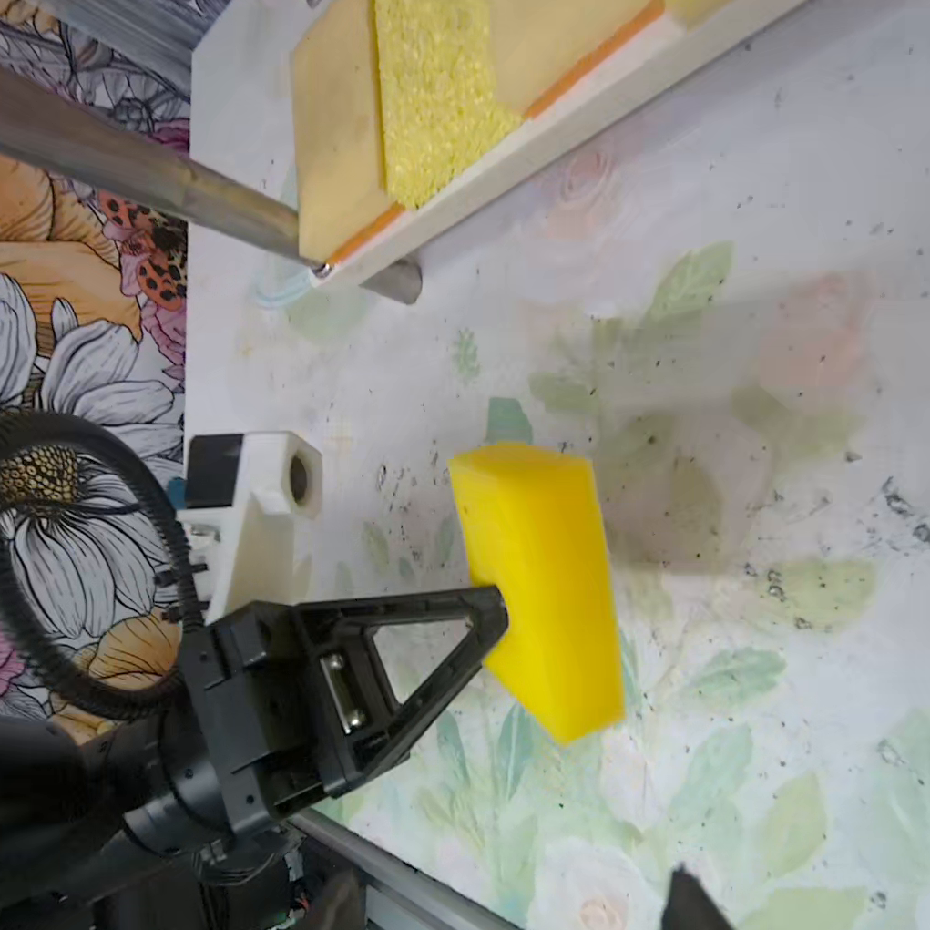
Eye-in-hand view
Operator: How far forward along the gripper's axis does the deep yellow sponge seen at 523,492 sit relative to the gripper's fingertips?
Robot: about 12.4 cm
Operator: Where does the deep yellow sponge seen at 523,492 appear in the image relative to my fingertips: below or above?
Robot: above
